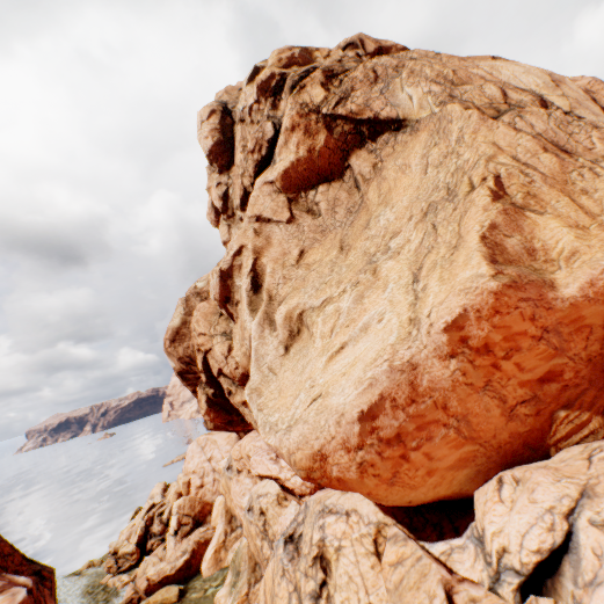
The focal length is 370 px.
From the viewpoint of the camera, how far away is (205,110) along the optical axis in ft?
69.0

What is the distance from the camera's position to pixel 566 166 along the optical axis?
38.8ft

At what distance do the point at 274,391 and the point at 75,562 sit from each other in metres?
54.3

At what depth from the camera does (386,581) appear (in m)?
9.90

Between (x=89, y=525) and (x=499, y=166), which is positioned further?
(x=89, y=525)

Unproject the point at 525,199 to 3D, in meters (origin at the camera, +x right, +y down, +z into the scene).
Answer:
(6.82, -3.10, 10.99)

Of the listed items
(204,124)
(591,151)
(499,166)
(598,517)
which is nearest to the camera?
(598,517)

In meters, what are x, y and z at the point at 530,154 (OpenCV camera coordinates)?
(7.71, -4.96, 12.16)

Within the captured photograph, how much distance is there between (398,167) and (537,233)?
21.6ft

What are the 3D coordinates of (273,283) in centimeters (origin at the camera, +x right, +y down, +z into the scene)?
(-112, -72, 1465)

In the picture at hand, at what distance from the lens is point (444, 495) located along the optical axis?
33.2 feet

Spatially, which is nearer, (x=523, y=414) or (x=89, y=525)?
(x=523, y=414)

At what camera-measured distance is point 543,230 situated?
33.9ft

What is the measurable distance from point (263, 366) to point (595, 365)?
966cm

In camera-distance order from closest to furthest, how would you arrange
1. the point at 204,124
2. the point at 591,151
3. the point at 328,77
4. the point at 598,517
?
the point at 598,517 < the point at 591,151 < the point at 328,77 < the point at 204,124

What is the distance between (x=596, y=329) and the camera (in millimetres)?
9508

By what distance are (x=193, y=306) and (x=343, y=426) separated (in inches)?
980

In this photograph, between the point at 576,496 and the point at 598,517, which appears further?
the point at 576,496

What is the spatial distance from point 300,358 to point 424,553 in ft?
20.5

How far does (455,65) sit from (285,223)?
1207 cm

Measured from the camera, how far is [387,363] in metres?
9.52

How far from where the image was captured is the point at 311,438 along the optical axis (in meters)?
9.36

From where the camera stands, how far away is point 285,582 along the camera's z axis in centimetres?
1204
